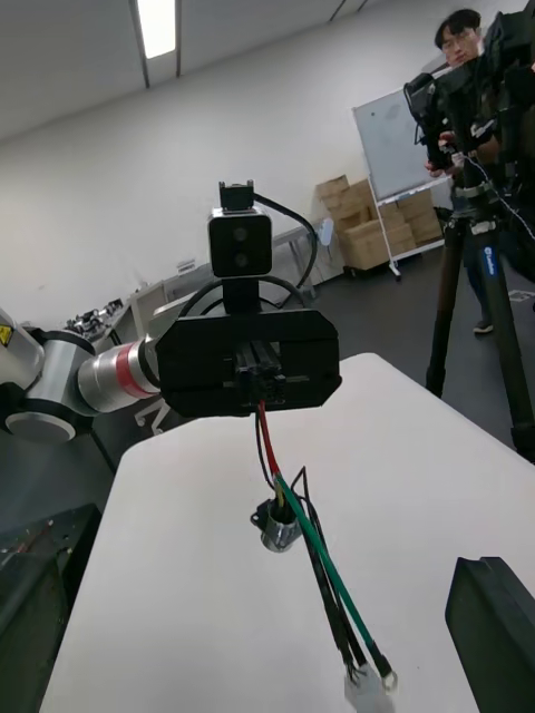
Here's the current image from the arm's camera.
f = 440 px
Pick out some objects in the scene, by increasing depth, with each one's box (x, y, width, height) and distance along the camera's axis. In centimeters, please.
1. black camera tripod: [426, 163, 109, 299], 88.7 cm
2. ceiling light: [137, 0, 39, 59], 332.3 cm
3. whiteboard: [353, 90, 82, 112], 401.3 cm
4. cardboard box: [380, 202, 20, 16], 434.2 cm
5. cardboard box: [398, 191, 36, 31], 437.0 cm
6. cardboard box: [387, 224, 28, 23], 439.5 cm
7. cardboard box: [391, 236, 26, 20], 442.7 cm
8. cardboard box: [409, 212, 33, 32], 443.2 cm
9. cardboard box: [339, 227, 50, 44], 444.6 cm
10. cardboard box: [317, 175, 32, 24], 452.6 cm
11. cardboard box: [352, 179, 26, 42], 453.5 cm

